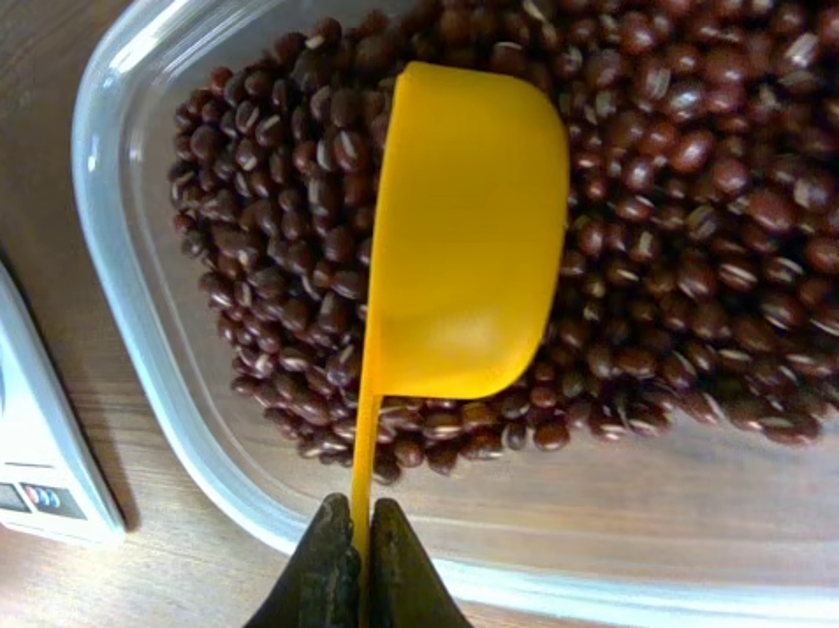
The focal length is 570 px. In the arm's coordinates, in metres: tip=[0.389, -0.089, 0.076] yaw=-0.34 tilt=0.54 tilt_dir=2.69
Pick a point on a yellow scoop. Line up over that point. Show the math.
Yellow scoop: at (472, 199)
Spot straight below the gripper: (449, 430)
Offset right in the picture ≈ 0.004 m
Offset up in the picture ≈ 0.050 m
Picture right, in the arm's axes = (cos(yaw), sin(yaw)) = (cos(-0.34), sin(-0.34)) = (0.943, -0.333)
Picture up, in the arm's axes = (-sin(yaw), cos(yaw)) = (0.333, 0.943)
Move = offset right × picture right + offset up × picture up = 0.004 × (0.943, -0.333) + 0.050 × (0.333, 0.943) = (0.020, 0.046) m
Target = tip + move = (0.389, -0.089) + (0.020, 0.046) = (0.409, -0.043) m
Distance to move = √(0.020² + 0.046²) = 0.050 m
Already lined up (within 0.02 m)? 0.050 ≥ 0.02, so no
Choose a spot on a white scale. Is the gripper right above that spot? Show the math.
White scale: at (23, 454)
Spot straight below the gripper: (449, 430)
Offset right in the picture ≈ -0.272 m
Offset up in the picture ≈ -0.126 m
Picture right, in the arm's axes = (cos(yaw), sin(yaw)) = (cos(-0.34), sin(-0.34)) = (0.943, -0.333)
Picture up, in the arm's axes = (-sin(yaw), cos(yaw)) = (0.333, 0.943)
Move = offset right × picture right + offset up × picture up = -0.272 × (0.943, -0.333) + (-0.126) × (0.333, 0.943) = (-0.298, -0.028) m
Target = tip + move = (0.389, -0.089) + (-0.298, -0.028) = (0.091, -0.117) m
Distance to move = √((-0.298)² + (-0.028)²) = 0.299 m
Lined up (within 0.02 m)? 0.299 ≥ 0.02, so no
